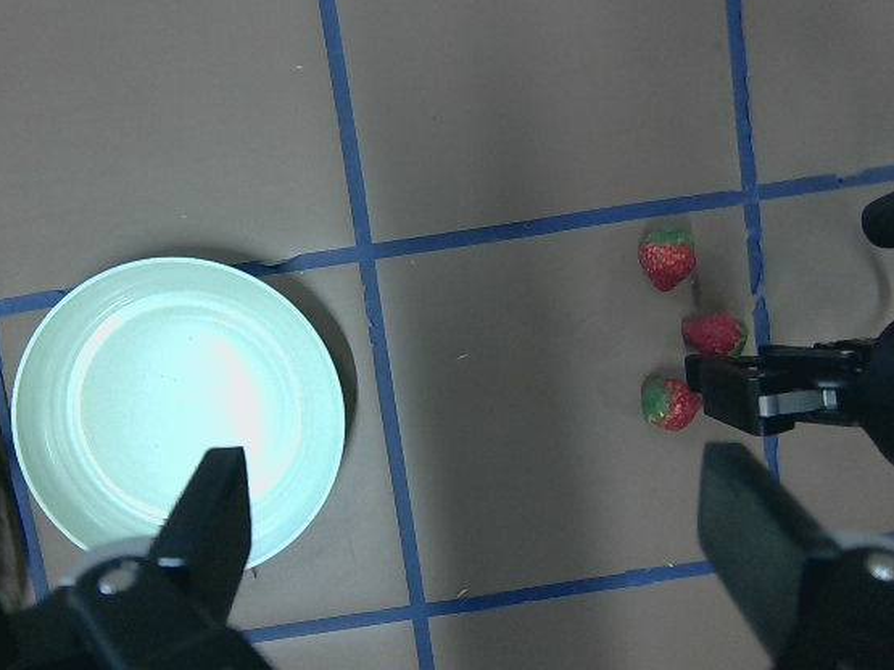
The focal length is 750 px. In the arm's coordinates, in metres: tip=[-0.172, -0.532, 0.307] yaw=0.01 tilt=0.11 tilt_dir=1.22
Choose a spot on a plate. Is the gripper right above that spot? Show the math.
Plate: at (168, 359)
Spot straight below the gripper: (430, 295)
Gap right in the image ~ -0.155 m
Gap up in the image ~ -0.035 m
Image right, in the arm's axes = (cos(yaw), sin(yaw)) = (cos(0.01), sin(0.01)) = (1.000, 0.010)
Image up, in the arm's axes = (-sin(yaw), cos(yaw)) = (-0.010, 1.000)
Move = gap right * image right + gap up * image up = -0.155 * (1.000, 0.010) + (-0.035) * (-0.010, 1.000) = (-0.155, -0.037) m
New position = tip + move = (-0.172, -0.532) + (-0.155, -0.037) = (-0.327, -0.569) m
Distance to move = sqrt((-0.155)**2 + (-0.037)**2) = 0.159 m
Lined up (within 0.02 m)? 0.159 >= 0.02, so no
